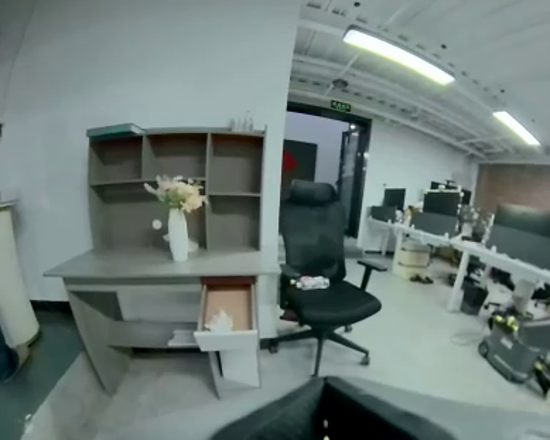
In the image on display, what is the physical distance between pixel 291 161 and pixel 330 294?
3.327m

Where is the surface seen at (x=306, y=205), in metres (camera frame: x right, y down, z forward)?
(0.209, -0.100, 1.468)

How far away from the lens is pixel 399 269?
2651mm

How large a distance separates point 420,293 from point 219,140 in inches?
99.95

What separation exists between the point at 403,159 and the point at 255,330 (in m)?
4.234

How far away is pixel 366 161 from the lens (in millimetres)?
3643

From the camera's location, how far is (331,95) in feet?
10.640

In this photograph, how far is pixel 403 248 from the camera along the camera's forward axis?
2.639m

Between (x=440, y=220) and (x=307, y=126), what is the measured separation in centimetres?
293.8

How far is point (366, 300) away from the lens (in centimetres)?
104.8

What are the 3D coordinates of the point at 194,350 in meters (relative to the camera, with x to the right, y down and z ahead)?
(-0.563, 0.813, 1.218)

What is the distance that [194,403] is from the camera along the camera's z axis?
2.628 feet

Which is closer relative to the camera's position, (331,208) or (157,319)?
(157,319)

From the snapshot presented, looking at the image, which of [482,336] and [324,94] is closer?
[482,336]

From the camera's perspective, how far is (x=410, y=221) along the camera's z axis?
2506 mm

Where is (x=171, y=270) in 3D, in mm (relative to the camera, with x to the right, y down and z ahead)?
(-375, 168, 739)

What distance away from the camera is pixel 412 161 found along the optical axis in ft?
12.115

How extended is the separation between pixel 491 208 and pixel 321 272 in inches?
185.10

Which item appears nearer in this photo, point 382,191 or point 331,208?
point 331,208

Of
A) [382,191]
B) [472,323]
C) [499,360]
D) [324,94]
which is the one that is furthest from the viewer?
[382,191]

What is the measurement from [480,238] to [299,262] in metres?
1.893

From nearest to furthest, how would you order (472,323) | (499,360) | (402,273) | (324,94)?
(499,360) < (472,323) < (402,273) < (324,94)

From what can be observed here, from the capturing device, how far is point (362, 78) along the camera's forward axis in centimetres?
257.2
